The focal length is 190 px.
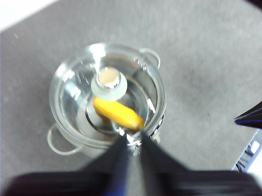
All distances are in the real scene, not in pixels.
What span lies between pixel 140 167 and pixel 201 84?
31.4 centimetres

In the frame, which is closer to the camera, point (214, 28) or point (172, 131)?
point (172, 131)

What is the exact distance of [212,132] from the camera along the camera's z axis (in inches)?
20.45

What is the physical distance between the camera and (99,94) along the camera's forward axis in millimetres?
353

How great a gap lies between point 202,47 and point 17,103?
60.3 cm

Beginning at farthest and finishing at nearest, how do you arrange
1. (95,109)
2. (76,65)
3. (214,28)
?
(214,28) → (95,109) → (76,65)

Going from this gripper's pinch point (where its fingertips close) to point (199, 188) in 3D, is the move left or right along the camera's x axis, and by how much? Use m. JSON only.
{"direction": "right", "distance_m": 0.017}

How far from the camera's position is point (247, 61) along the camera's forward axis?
632mm

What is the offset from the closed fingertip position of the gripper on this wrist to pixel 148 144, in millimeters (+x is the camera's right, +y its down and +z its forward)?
(7, -3, -18)

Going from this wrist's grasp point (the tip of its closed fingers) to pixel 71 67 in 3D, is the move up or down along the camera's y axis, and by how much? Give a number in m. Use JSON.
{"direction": "up", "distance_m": 0.098}

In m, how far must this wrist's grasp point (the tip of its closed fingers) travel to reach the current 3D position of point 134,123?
0.31

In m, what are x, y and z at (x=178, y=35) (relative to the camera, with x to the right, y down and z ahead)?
(0.157, -0.224, 0.662)

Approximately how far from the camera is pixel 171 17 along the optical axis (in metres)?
0.70

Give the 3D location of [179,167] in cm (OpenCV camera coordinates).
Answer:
(2.0, 3.0, 8.1)

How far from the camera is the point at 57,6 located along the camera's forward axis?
0.68 m

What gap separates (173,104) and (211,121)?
117 millimetres

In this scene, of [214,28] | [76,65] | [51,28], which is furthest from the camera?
[214,28]

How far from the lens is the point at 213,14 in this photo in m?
0.72

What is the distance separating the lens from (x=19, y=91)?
0.53 metres

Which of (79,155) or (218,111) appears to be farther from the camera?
(218,111)

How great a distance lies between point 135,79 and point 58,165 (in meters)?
0.29

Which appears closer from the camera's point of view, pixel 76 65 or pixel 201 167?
pixel 76 65

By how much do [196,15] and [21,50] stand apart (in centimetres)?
62.6

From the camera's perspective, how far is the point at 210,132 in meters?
0.52

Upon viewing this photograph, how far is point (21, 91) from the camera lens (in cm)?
53.5

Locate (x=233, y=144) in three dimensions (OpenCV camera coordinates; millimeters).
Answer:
(272, 126, 510)

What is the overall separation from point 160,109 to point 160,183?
32.9 centimetres
